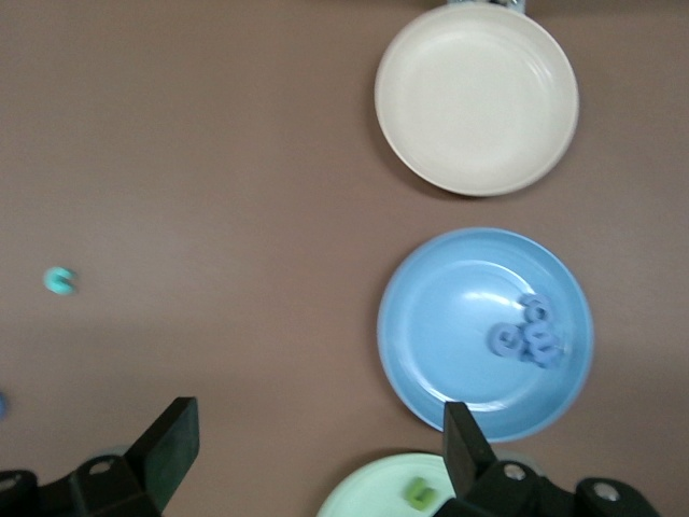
Along the gripper's axis, how far is the pale green round plate located at (371, 492) ahead of the jaws?
[A] 18.8 inches
[B] 8.4 inches
[C] 5.6 inches
[D] 12.5 inches
=> [B] 8.4 inches
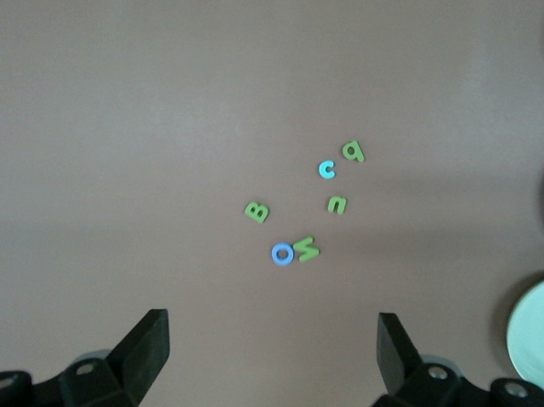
Along the gripper's axis, how far is the green letter located at (255, 210) ahead of the jaws?
[A] 14.5 inches
[B] 7.7 inches
=> [A] 14.5 inches
